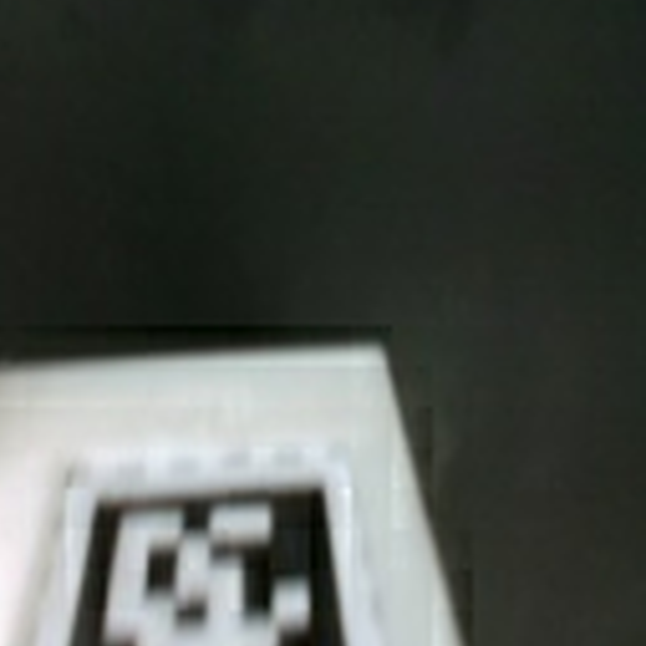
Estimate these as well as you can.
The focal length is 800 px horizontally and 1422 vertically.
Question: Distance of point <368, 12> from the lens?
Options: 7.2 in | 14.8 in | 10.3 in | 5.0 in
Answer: 5.0 in

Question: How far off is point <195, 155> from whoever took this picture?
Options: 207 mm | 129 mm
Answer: 129 mm

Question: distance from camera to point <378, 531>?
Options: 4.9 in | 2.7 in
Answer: 2.7 in

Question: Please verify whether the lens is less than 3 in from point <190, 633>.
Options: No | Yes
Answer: Yes

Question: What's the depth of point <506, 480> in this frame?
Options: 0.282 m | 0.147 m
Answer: 0.147 m

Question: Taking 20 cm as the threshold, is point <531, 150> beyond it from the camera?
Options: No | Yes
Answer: No

